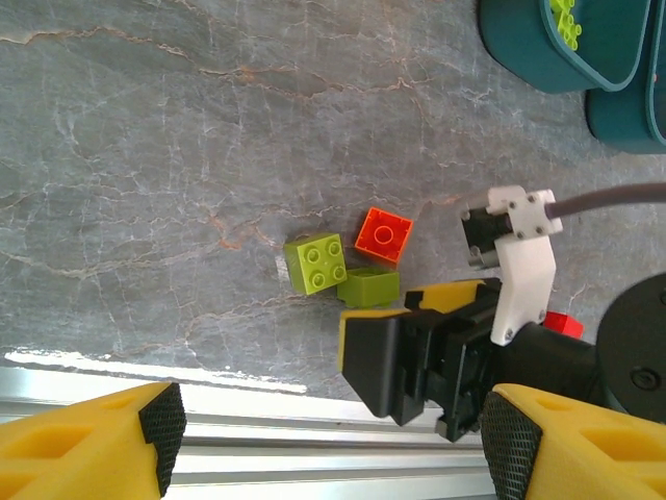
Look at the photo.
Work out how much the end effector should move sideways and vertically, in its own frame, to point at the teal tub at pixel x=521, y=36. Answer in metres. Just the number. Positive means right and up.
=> (+0.144, +0.084)
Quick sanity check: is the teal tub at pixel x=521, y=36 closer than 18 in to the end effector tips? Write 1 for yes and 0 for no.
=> 1
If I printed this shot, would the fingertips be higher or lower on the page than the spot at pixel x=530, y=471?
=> higher
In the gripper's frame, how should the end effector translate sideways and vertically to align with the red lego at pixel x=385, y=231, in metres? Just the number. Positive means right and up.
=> (+0.036, -0.040)
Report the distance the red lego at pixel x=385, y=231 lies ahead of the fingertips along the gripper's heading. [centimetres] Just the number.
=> 19.5
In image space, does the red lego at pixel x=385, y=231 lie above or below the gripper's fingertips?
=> above
